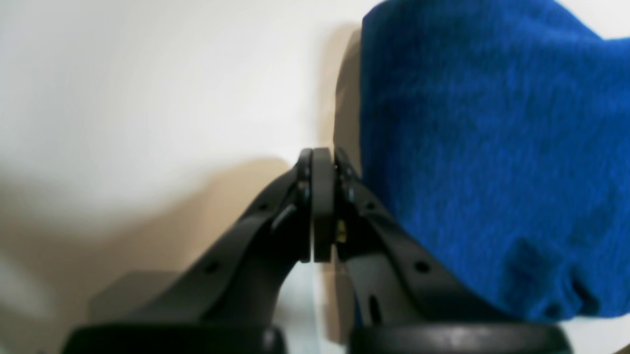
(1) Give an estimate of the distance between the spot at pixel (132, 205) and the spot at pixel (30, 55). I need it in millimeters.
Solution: About 86 millimeters
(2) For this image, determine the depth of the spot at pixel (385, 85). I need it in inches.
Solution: About 4.7 inches
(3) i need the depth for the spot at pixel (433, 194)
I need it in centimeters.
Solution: About 11.3 centimeters
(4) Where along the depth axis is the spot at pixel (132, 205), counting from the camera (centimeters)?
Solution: About 12.0 centimeters
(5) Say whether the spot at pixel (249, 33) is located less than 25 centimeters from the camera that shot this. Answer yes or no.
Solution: Yes
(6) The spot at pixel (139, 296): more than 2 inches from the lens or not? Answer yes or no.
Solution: Yes
